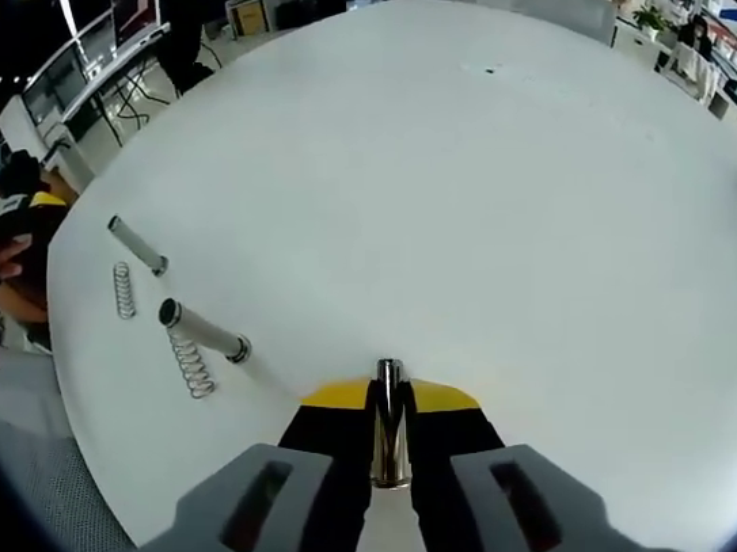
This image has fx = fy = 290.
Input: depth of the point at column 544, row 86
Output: 27.0 centimetres
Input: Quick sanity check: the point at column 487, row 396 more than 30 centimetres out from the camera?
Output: No
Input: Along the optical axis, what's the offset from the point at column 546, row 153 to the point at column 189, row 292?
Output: -2.7 centimetres
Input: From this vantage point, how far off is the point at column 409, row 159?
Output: 20.0 centimetres
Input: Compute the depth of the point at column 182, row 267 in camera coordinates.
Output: 17.6 centimetres
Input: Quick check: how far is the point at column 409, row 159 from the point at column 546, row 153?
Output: 11.9 centimetres
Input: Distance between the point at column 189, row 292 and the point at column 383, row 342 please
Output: 13.1 centimetres
